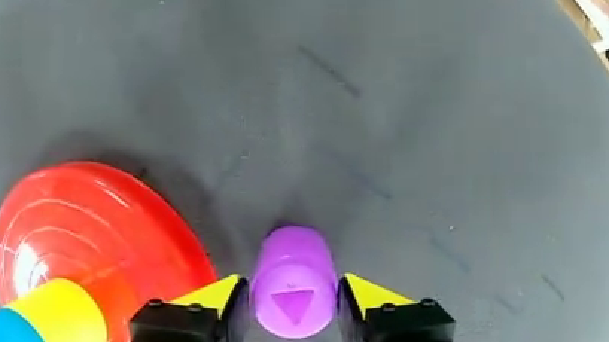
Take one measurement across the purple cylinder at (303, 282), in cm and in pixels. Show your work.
True span ≈ 2.9 cm
Edge pixels: (252, 278), (337, 286)
Span in pixels = √((337 − 252)² + (286 − 278)²) = 85 px
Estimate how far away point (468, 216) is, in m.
0.16
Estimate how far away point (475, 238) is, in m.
0.16
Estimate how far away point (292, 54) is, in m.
0.16
